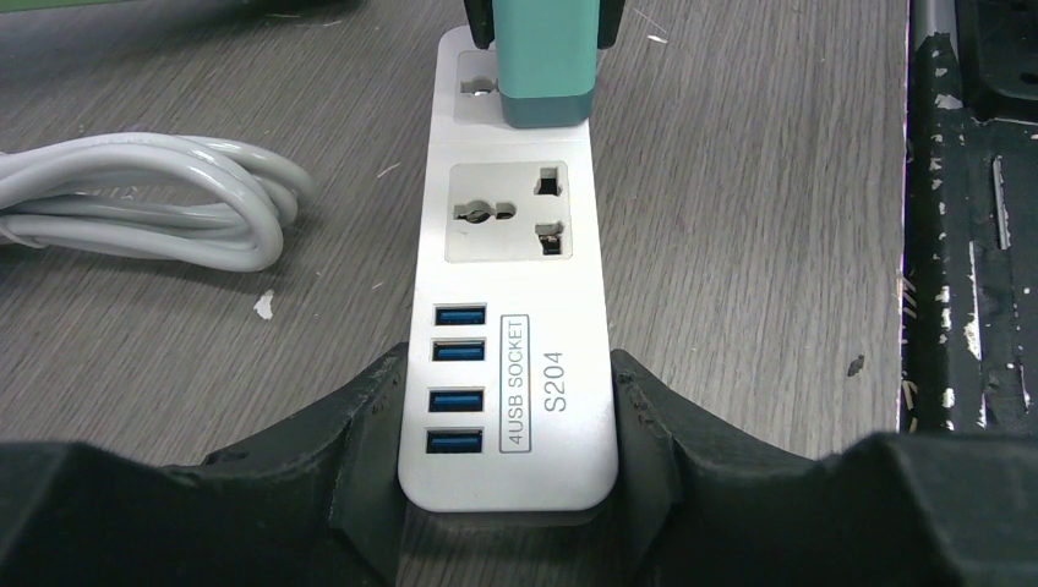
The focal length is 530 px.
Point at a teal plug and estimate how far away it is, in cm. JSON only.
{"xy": [546, 29], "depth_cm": 13.1}
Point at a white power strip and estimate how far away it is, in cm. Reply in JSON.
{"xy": [509, 424], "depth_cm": 11.8}
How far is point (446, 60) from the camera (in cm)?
17.2
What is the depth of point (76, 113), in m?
0.222
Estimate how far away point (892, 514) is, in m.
0.039
